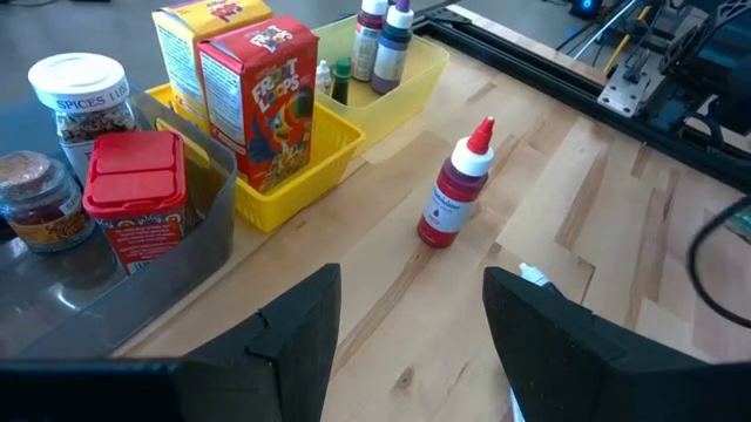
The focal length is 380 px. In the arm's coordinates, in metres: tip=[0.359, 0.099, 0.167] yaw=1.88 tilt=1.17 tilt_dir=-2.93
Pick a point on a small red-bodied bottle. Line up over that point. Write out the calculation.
Small red-bodied bottle: at (462, 176)
Spot straight below the gripper: below the picture
Error right in the picture: about 0.063 m
Error up in the picture: about 0.146 m
Picture right, in the arm's axes = (cos(yaw), sin(yaw)) = (cos(1.88), sin(1.88)) = (-0.304, 0.953)
Picture up, in the arm's axes = (-sin(yaw), cos(yaw)) = (-0.953, -0.304)
Move = error right * picture right + error up * picture up = 0.063 * (-0.304, 0.953) + 0.146 * (-0.953, -0.304) = (-0.158, 0.016) m
Target = tip + move = (0.359, 0.099) + (-0.158, 0.016) = (0.201, 0.115) m
Distance to move = sqrt((-0.158)^2 + 0.016^2) = 0.159 m
Already lined up (within 0.02 m)? 0.159 >= 0.02, so no
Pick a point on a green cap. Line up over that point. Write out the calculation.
Green cap: at (343, 69)
Spot straight below the gripper: below the picture
Error right in the picture: about -0.031 m
Error up in the picture: about 0.298 m
Picture right, in the arm's axes = (cos(yaw), sin(yaw)) = (cos(1.88), sin(1.88)) = (-0.304, 0.953)
Picture up, in the arm's axes = (-sin(yaw), cos(yaw)) = (-0.953, -0.304)
Move = error right * picture right + error up * picture up = -0.031 * (-0.304, 0.953) + 0.298 * (-0.953, -0.304) = (-0.275, -0.120) m
Target = tip + move = (0.359, 0.099) + (-0.275, -0.120) = (0.084, -0.021) m
Distance to move = sqrt((-0.275)^2 + (-0.120)^2) = 0.300 m
Already lined up (within 0.02 m)? 0.300 >= 0.02, so no
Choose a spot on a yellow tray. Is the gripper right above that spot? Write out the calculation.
Yellow tray: at (270, 209)
Spot straight below the gripper: below the picture
Error right in the picture: about -0.064 m
Error up in the picture: about 0.129 m
Picture right, in the arm's axes = (cos(yaw), sin(yaw)) = (cos(1.88), sin(1.88)) = (-0.304, 0.953)
Picture up, in the arm's axes = (-sin(yaw), cos(yaw)) = (-0.953, -0.304)
Move = error right * picture right + error up * picture up = -0.064 * (-0.304, 0.953) + 0.129 * (-0.953, -0.304) = (-0.103, -0.100) m
Target = tip + move = (0.359, 0.099) + (-0.103, -0.100) = (0.256, -0.001) m
Distance to move = sqrt((-0.103)^2 + (-0.100)^2) = 0.144 m
Lined up (within 0.02 m)? 0.144 >= 0.02, so no
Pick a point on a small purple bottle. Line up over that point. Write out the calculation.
Small purple bottle: at (366, 21)
Spot straight below the gripper: below the picture
Error right in the picture: about -0.015 m
Error up in the picture: about 0.383 m
Picture right, in the arm's axes = (cos(yaw), sin(yaw)) = (cos(1.88), sin(1.88)) = (-0.304, 0.953)
Picture up, in the arm's axes = (-sin(yaw), cos(yaw)) = (-0.953, -0.304)
Move = error right * picture right + error up * picture up = -0.015 * (-0.304, 0.953) + 0.383 * (-0.953, -0.304) = (-0.360, -0.131) m
Target = tip + move = (0.359, 0.099) + (-0.360, -0.131) = (-0.001, -0.032) m
Distance to move = sqrt((-0.360)^2 + (-0.131)^2) = 0.383 m
Already lined up (within 0.02 m)? 0.383 >= 0.02, so no
